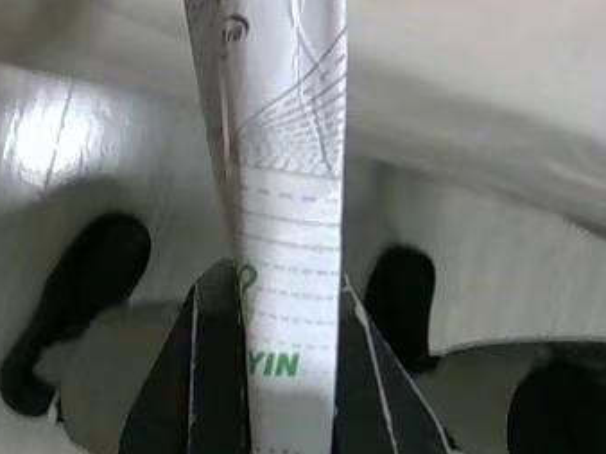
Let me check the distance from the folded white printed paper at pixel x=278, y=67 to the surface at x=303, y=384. 3.0 cm
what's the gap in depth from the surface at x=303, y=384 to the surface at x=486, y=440 36.8 cm
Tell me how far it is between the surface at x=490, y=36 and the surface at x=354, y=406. 19.2 cm
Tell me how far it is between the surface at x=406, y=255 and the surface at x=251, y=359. 66.8 cm
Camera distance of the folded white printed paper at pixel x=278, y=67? 6.7 cm
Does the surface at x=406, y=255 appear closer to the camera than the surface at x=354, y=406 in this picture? no
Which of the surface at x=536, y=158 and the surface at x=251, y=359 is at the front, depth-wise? the surface at x=251, y=359
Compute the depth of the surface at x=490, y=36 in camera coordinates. 24.3 cm
